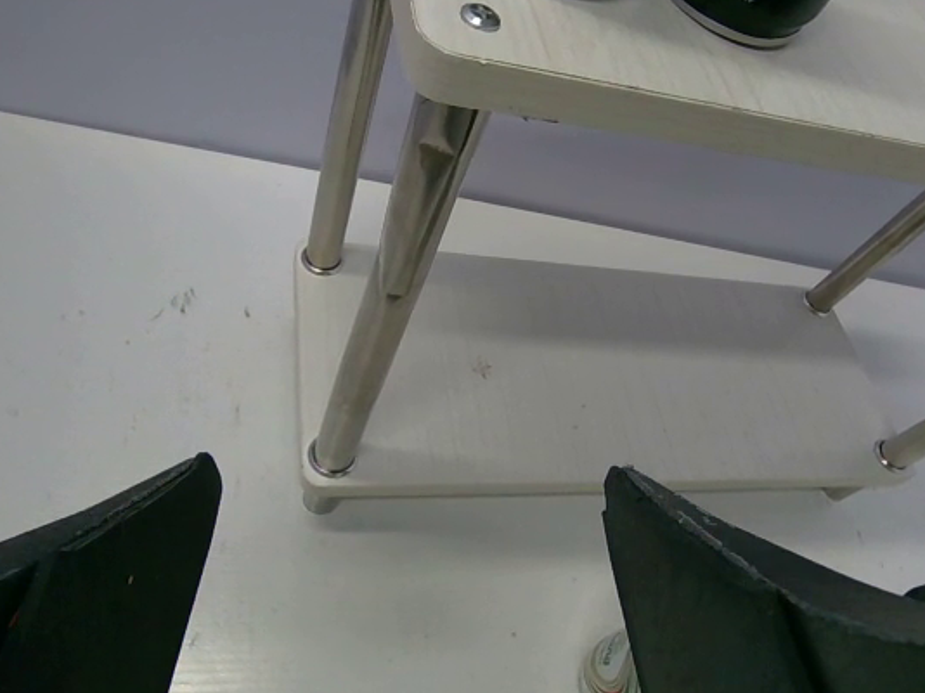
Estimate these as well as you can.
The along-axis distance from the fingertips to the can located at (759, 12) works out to 154 mm.
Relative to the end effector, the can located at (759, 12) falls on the right.
